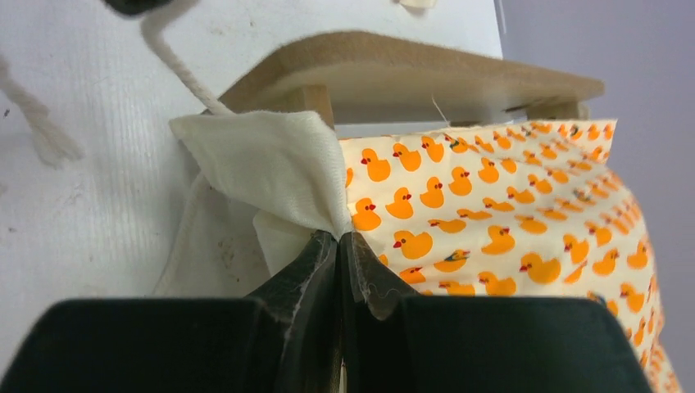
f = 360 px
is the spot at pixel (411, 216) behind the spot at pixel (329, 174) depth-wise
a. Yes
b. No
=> a
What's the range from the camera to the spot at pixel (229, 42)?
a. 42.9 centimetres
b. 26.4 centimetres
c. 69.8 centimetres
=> b
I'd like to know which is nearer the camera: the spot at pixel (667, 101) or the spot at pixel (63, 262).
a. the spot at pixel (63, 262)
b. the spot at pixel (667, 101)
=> a
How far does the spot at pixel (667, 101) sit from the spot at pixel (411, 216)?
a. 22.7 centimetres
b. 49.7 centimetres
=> b
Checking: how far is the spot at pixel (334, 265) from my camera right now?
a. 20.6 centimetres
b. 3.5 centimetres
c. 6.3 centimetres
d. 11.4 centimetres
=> d
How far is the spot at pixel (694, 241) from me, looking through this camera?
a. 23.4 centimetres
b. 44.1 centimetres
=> b
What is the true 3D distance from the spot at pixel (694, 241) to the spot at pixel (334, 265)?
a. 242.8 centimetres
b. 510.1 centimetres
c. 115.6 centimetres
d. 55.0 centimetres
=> d
